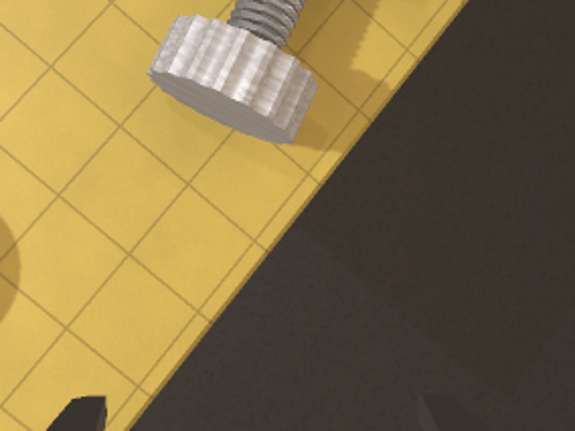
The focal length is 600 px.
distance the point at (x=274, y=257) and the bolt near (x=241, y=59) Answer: The distance from the point at (x=274, y=257) to the bolt near (x=241, y=59) is 101.6 cm.
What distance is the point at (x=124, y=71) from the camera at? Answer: Along the camera's viewing axis, the point at (x=124, y=71) is 18.9 cm out.
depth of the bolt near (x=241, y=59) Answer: The image puts the bolt near (x=241, y=59) at a depth of 15.3 cm.
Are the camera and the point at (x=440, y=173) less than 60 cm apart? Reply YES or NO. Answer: NO
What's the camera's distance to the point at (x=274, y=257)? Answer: The depth at the point at (x=274, y=257) is 116.2 cm.
